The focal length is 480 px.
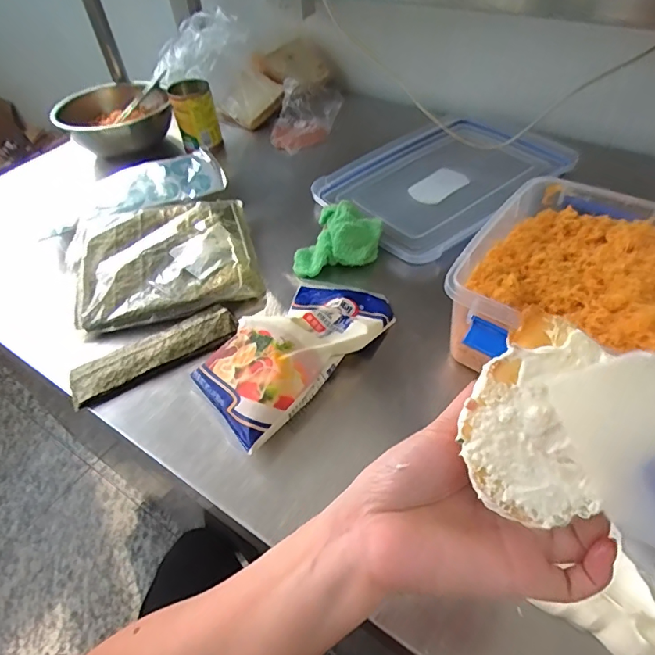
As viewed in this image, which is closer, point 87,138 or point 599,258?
point 599,258

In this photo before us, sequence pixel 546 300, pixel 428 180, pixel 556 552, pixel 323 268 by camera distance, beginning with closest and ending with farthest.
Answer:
pixel 556 552, pixel 546 300, pixel 323 268, pixel 428 180

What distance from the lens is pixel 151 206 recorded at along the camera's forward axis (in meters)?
0.72

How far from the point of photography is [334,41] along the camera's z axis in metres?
0.96

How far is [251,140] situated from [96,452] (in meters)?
1.05

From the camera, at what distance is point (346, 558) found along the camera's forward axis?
229mm

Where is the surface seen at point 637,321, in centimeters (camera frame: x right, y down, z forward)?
(26.5, -0.5, 40.9)

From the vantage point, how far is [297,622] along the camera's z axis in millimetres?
232

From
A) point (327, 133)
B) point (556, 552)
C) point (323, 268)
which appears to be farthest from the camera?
point (327, 133)

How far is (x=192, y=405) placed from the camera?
51.3cm

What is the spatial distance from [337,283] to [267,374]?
0.21m

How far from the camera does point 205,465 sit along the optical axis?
0.47 meters

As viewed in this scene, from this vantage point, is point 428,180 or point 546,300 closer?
point 546,300

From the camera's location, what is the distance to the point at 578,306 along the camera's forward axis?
17.82 inches

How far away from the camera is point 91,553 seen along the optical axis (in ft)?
4.16

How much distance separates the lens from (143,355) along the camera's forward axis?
0.56 meters

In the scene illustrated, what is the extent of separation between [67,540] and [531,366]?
4.720 ft

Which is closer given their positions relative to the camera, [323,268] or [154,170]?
[323,268]

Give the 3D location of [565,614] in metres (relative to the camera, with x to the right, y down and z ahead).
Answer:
(0.175, 0.211, 0.352)

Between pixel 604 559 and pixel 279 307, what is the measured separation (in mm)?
442

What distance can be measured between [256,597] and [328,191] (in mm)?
619

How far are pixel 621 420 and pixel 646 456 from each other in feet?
0.06

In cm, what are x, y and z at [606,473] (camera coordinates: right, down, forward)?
(11.8, 6.1, 20.1)
